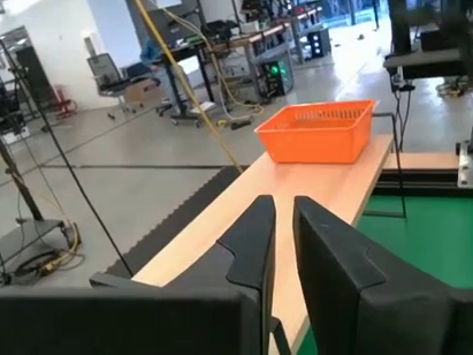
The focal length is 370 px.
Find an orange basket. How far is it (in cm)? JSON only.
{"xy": [313, 134], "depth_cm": 51.1}
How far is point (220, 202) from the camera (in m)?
0.495
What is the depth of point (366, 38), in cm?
491.2
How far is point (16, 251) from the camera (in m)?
2.458
